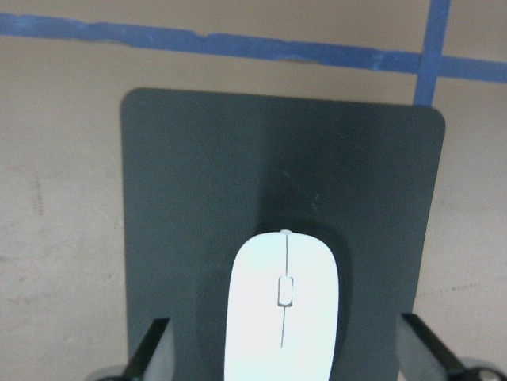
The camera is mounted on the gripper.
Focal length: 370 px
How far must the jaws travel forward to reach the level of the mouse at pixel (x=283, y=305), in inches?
1.0
